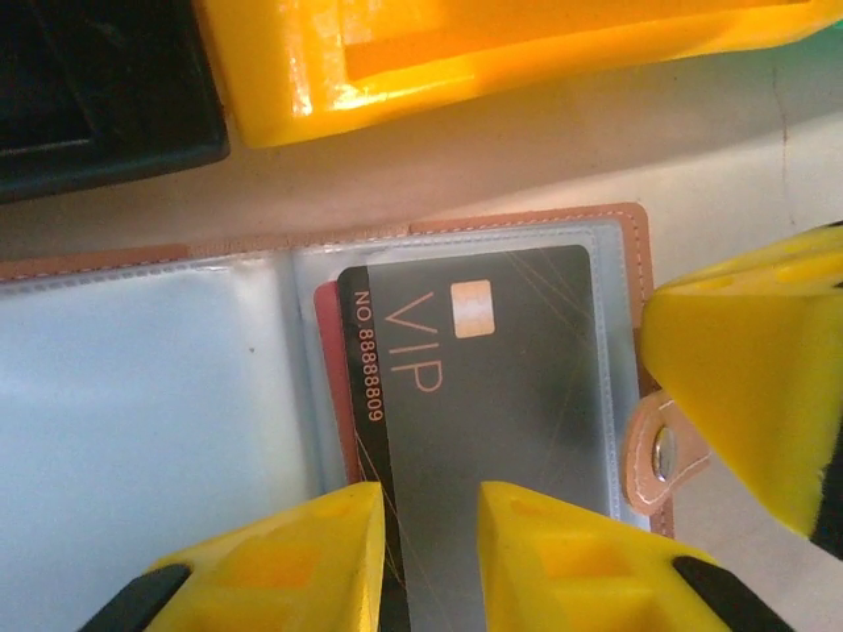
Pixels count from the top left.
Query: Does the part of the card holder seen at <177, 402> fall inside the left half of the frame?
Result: Yes
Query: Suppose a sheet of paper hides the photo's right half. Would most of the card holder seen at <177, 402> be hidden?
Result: No
